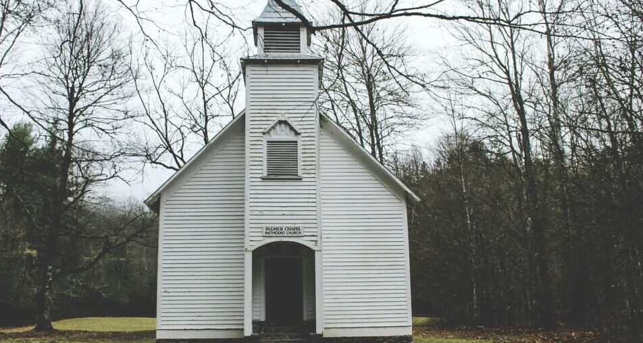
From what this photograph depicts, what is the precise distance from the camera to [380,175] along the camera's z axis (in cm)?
1667

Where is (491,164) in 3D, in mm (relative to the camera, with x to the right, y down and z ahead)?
(7365, -307, 23437)

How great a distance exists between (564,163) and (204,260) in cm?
1382

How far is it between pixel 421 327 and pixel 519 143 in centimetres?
1071

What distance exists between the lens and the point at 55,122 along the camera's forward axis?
824 cm

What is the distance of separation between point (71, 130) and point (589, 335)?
21.5 meters

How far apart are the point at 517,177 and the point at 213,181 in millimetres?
16764

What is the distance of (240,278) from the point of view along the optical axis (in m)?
15.6

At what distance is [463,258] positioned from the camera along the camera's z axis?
27052mm

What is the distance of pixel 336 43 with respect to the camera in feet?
20.1

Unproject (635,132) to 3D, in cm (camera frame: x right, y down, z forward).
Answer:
(798, -100, 1385)

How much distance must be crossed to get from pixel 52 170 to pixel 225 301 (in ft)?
51.7

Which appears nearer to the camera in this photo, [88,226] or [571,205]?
[571,205]

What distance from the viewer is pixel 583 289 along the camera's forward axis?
23338mm

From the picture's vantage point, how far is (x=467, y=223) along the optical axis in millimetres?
27051

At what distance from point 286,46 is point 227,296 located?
7825 mm

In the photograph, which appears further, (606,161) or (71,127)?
(71,127)

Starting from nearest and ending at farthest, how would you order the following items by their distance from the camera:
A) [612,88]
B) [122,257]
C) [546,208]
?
[612,88] < [546,208] < [122,257]

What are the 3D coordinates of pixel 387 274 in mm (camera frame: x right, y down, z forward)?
(1956, 3071, 15959)

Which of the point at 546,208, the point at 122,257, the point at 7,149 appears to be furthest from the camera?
the point at 122,257

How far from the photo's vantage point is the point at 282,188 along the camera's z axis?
1531 cm

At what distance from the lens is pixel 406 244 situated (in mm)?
16250
